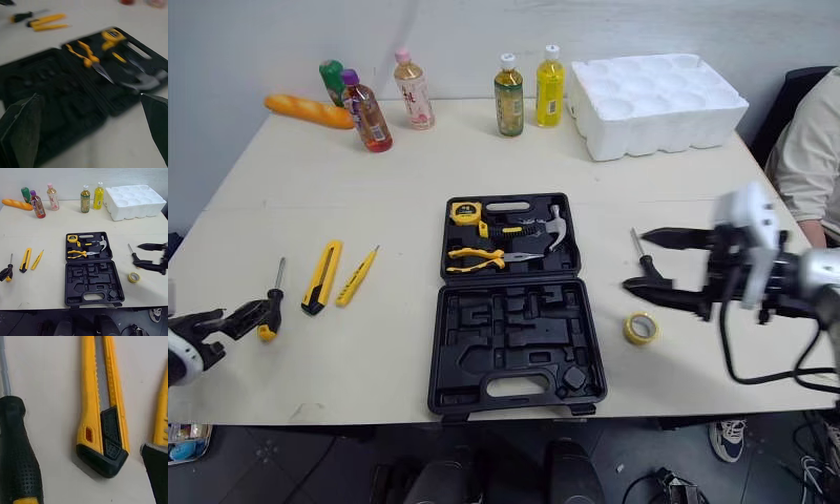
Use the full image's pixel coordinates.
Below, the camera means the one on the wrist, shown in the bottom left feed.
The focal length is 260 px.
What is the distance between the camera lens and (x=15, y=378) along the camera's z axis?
189mm

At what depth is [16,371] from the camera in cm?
19.2

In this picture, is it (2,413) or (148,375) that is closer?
(2,413)

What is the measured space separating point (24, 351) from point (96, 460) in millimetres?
101

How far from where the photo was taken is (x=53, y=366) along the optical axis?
0.678 ft

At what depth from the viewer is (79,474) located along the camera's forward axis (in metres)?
0.177

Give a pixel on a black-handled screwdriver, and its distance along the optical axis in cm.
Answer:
[16,472], 13.7 cm

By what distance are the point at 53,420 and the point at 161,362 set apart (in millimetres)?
121

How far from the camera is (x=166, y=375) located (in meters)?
0.229

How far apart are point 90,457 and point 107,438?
17 mm

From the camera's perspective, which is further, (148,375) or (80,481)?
(148,375)

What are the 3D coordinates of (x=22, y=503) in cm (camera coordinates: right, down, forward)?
(-3.2, 4.3, 13.0)

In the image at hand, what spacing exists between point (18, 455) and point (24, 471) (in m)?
0.010

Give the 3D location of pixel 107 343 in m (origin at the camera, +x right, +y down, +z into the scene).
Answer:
(0.017, -0.060, 0.219)

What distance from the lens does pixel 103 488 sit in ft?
0.577

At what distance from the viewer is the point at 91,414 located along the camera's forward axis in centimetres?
17.9

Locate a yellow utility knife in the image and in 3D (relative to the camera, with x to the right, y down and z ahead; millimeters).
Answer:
(101, 398), at (12, -15, 194)

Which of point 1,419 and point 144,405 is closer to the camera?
point 1,419

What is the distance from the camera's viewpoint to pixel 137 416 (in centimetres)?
21.2
